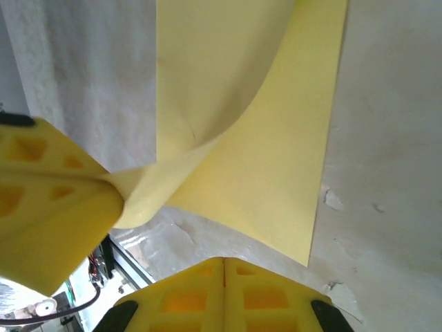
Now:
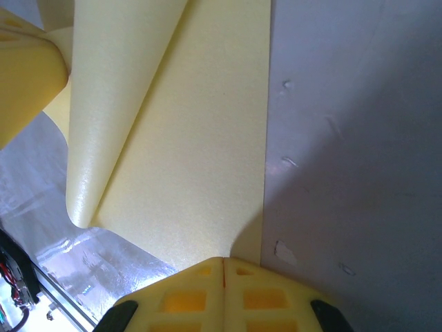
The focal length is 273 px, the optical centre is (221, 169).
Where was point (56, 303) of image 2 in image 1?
[128, 278]
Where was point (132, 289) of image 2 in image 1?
[202, 253]
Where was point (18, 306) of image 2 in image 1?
[93, 283]
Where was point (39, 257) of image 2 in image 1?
[118, 236]
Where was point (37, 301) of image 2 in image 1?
[111, 276]
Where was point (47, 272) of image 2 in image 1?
[124, 249]
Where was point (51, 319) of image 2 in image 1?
[122, 292]
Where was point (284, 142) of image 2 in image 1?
[334, 115]
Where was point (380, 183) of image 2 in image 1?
[400, 138]
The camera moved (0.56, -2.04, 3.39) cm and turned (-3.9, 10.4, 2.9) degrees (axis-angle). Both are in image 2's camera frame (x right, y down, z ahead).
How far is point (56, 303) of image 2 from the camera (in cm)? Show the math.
Same point in image 1: (128, 278)
Lens distortion: small
Corrected for the turn = (128, 278) rotated by (3.9, -10.4, -2.9) degrees = (77, 271)
Disparity in y = 271 - 303 = -32 px
Pixels from centre = 271 - 169 = 102 px
Depth = (focal length × move down - pixels from centre × move ahead) / disparity = (273 × (-2.04) - 102 × 3.39) / (-32) = (-556.92 - 345.78) / (-32) = -902.7 / (-32) = 28.2 cm
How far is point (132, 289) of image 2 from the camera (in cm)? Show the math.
Same point in image 1: (202, 253)
Lens distortion: small
Corrected for the turn = (202, 253) rotated by (3.9, -10.4, -2.9) degrees = (156, 237)
Disparity in y = 237 - 289 = -52 px
Pixels from centre = 237 - 169 = 68 px
Depth = (focal length × move down - pixels from centre × move ahead) / disparity = (273 × (-2.04) - 68 × 3.39) / (-52) = (-556.92 - 230.52) / (-52) = -787.44 / (-52) = 15.1 cm
